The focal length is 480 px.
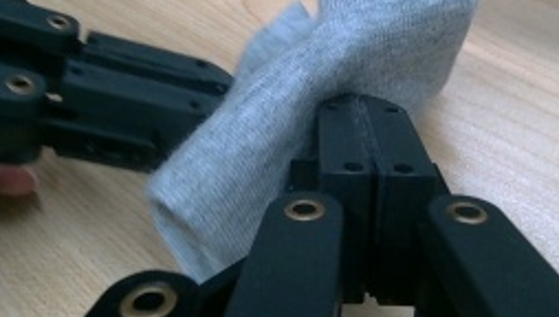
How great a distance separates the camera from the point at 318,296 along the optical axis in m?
0.06

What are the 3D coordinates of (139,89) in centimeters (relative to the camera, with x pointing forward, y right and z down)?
(9.8, -2.8, -1.4)

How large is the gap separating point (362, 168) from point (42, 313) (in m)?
0.11

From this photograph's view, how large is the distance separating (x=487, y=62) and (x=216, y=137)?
97mm

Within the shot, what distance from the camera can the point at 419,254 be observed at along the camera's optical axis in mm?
73

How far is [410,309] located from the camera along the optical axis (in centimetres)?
11.4

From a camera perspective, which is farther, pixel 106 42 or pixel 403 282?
pixel 106 42

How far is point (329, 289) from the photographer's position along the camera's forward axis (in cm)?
5.5

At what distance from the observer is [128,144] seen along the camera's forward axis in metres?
0.10

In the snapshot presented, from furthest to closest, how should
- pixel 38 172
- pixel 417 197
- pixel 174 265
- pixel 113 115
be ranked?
1. pixel 38 172
2. pixel 174 265
3. pixel 113 115
4. pixel 417 197

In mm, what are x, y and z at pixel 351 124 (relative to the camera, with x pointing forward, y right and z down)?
(87, 13, -6)

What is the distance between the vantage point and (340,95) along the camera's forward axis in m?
0.10

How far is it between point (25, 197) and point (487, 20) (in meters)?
0.16

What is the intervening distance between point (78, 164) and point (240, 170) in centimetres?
9.6

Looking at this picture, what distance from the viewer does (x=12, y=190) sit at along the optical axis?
16.0 cm

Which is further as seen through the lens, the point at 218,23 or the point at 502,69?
the point at 218,23

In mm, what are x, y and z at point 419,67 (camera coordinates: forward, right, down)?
(100, 30, -20)

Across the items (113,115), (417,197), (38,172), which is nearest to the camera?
(417,197)

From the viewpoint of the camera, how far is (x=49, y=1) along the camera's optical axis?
219 millimetres

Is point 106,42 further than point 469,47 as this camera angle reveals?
No

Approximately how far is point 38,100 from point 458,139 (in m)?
0.10

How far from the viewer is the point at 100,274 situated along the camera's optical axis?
141mm

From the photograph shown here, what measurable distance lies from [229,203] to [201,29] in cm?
11.3
